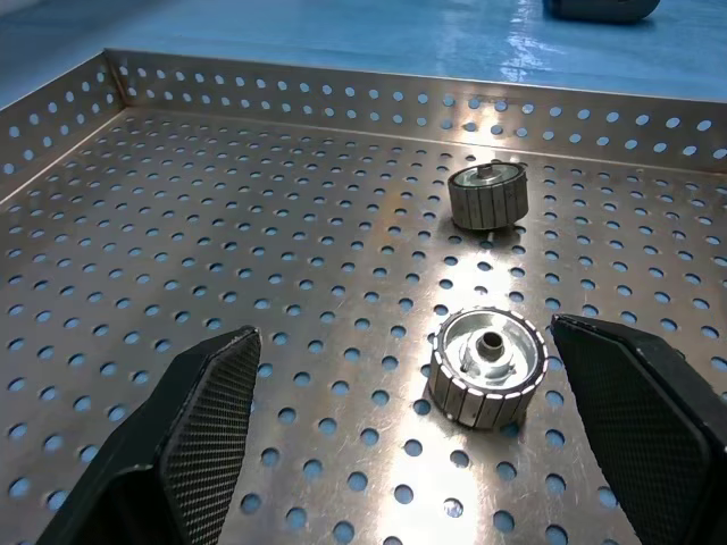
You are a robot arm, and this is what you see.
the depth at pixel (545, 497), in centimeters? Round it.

Approx. 16 centimeters.

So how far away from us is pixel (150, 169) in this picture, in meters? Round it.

Approx. 0.30 meters.

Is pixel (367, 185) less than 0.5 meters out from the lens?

Yes.

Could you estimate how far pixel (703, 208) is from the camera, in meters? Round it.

Approx. 0.27 meters.

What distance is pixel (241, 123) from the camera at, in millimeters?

Approx. 345 millimeters.

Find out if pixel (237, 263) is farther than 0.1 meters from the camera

Yes.

